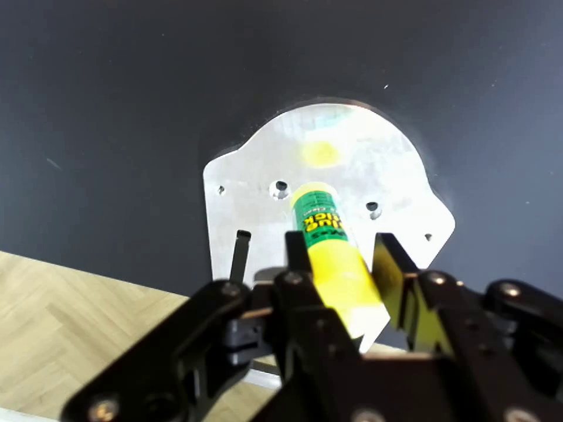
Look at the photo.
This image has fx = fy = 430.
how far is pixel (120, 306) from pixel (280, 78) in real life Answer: 1.353 metres
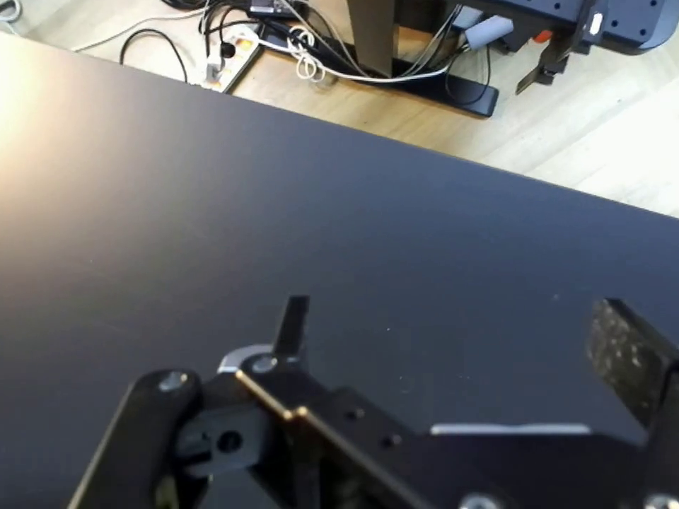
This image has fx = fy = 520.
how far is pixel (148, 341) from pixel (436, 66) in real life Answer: 1.093 metres
